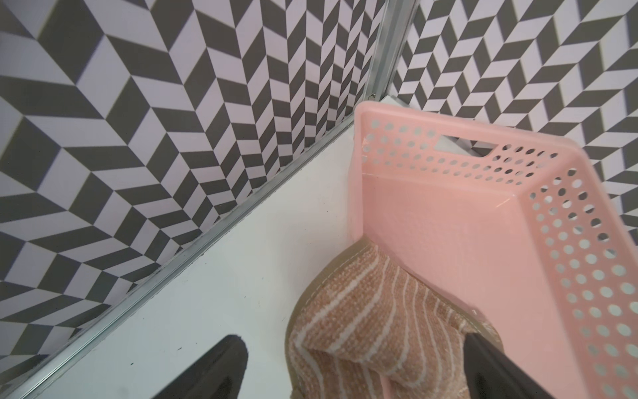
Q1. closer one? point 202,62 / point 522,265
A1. Point 202,62 is closer.

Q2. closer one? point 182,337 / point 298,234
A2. Point 182,337 is closer.

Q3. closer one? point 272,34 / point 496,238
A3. Point 272,34 is closer.

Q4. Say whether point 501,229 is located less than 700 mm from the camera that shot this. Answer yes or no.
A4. Yes.

